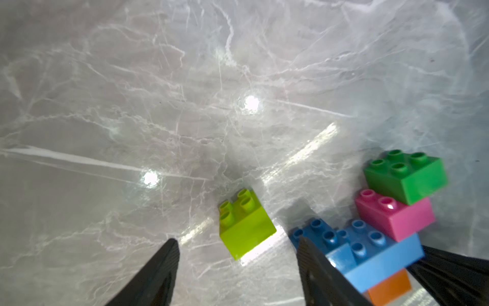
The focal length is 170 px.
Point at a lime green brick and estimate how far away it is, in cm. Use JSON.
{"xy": [247, 226], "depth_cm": 10.8}
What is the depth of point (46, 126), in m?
0.116
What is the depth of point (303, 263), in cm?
9.3
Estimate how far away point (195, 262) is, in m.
0.138
